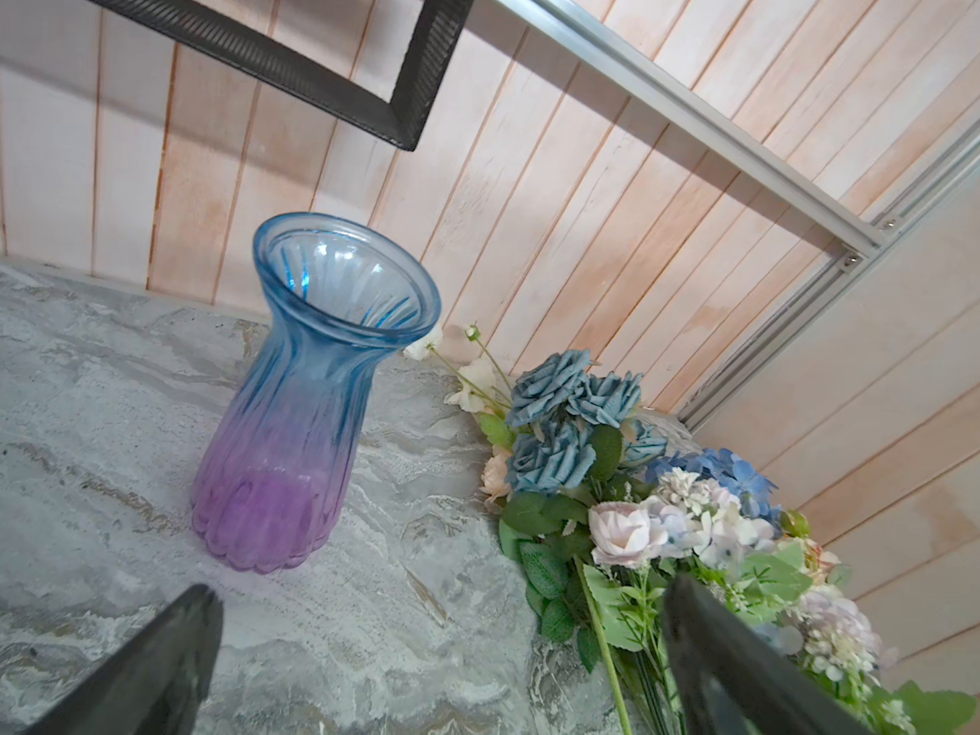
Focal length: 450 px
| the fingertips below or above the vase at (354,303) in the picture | below |
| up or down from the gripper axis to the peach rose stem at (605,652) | down |
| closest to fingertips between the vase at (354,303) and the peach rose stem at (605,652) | the vase |
